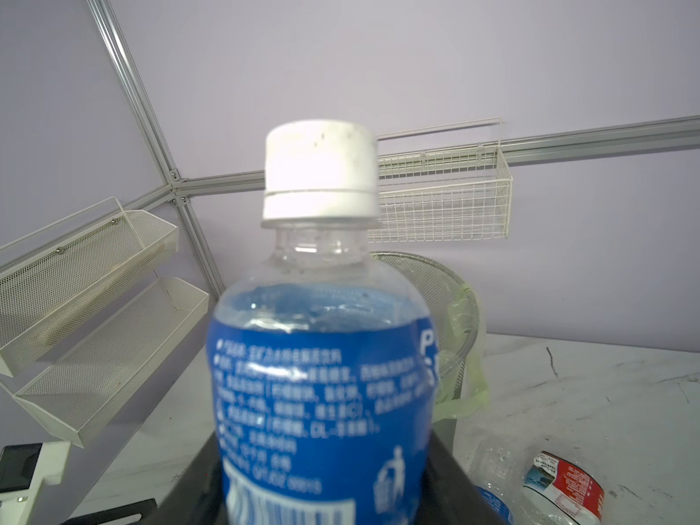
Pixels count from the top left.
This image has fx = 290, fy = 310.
viewer distance to pixel column 10, row 111	43.3 cm
pixel column 536, row 159 distance from viewpoint	51.3 cm
pixel column 352, row 110 camera range	55.0 cm
more distant: pixel column 474, row 490 or pixel column 39, row 332	Pixel column 39, row 332
line length pixel column 525, row 128 to pixel column 51, row 427	90.3 cm
pixel column 51, row 427 range from camera	44.0 cm
lens-to-pixel column 525, row 128 distance	50.9 cm
